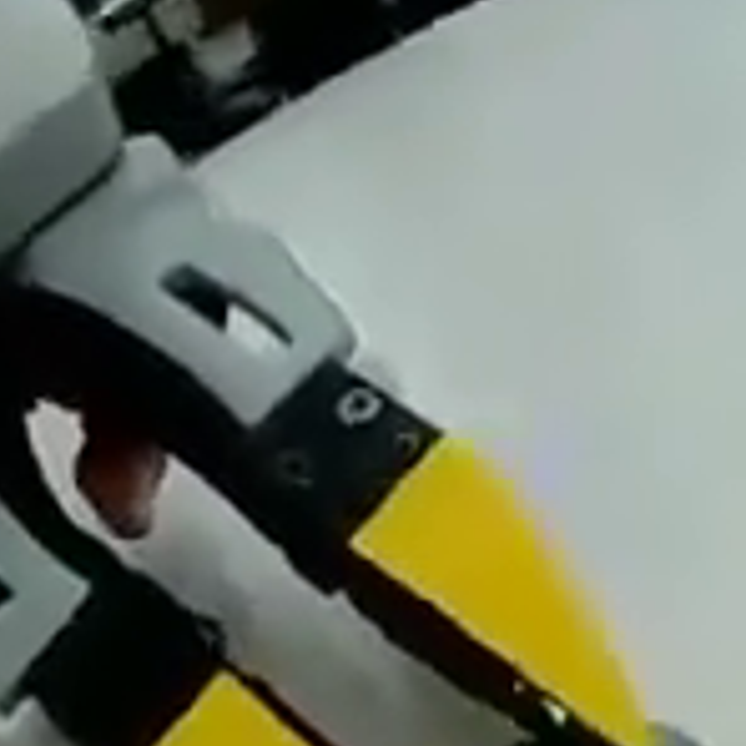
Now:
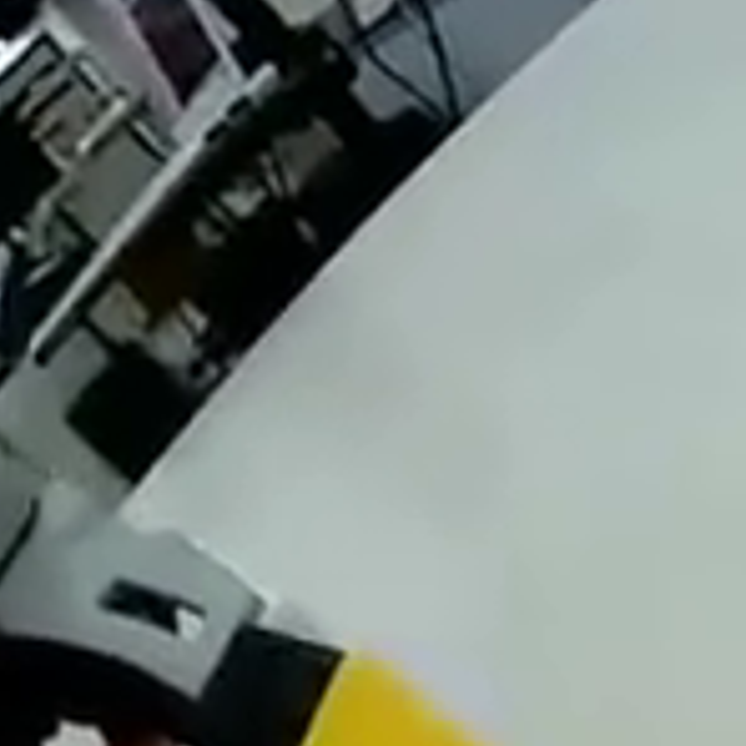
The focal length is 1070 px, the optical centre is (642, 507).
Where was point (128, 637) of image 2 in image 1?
[185, 334]
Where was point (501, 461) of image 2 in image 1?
[579, 278]
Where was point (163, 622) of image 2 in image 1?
[224, 326]
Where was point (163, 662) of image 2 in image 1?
[220, 376]
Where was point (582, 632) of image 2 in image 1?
[631, 482]
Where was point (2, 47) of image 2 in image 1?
out of view
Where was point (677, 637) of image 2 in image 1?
[738, 524]
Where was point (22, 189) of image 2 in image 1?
out of view
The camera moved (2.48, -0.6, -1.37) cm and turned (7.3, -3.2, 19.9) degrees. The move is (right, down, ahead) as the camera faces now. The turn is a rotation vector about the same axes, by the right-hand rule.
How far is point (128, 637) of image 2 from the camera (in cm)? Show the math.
Same point in image 1: (185, 334)
Lens distortion: too large to triangulate
Depth by eye ≈ 16.4 cm
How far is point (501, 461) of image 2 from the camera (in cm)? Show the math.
Same point in image 1: (579, 278)
Lens distortion: small
With the camera's turn undone = (579, 278) rotated by (-7.3, 3.2, -19.9) degrees = (589, 439)
Parallax in x = 589 − 501 = 88 px
Pixels from centre = 589 − 642 = -53 px
Depth = (focal length × move right − pixels from centre × move ahead) ÷ parallax = (1070 × 2.48 − (-53) × (-1.37)) ÷ 88 = (2653.6 − 72.61) ÷ 88 = 2580.99 ÷ 88 = 29.3 cm
